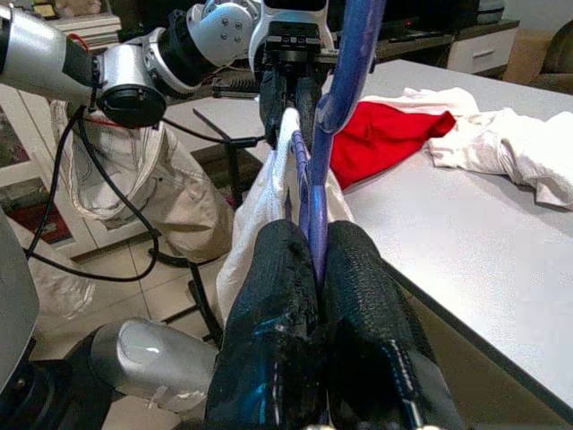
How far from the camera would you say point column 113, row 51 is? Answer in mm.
350

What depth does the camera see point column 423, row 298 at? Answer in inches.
14.3

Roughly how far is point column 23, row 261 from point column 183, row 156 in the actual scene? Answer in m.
0.530

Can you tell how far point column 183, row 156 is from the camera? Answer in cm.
82.4

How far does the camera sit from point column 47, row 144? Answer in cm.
119.6

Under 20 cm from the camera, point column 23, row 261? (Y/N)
N

